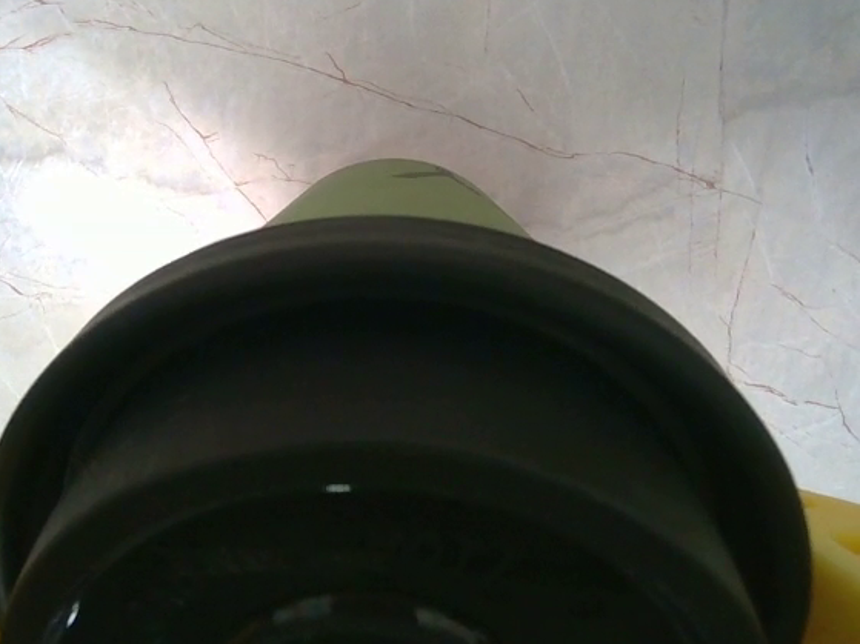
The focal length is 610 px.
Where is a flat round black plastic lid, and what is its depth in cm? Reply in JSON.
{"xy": [399, 414], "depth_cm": 4.7}
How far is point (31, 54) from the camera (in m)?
0.151
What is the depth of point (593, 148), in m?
0.151
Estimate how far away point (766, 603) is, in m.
0.065
